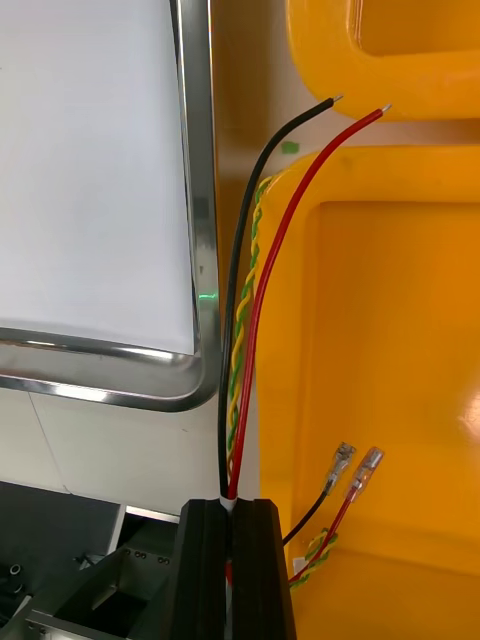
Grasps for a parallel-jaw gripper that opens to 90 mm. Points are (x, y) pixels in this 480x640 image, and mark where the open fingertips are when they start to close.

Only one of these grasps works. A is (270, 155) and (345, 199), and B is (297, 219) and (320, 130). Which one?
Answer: A

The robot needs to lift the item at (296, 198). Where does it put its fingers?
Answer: [[259, 158], [348, 209]]

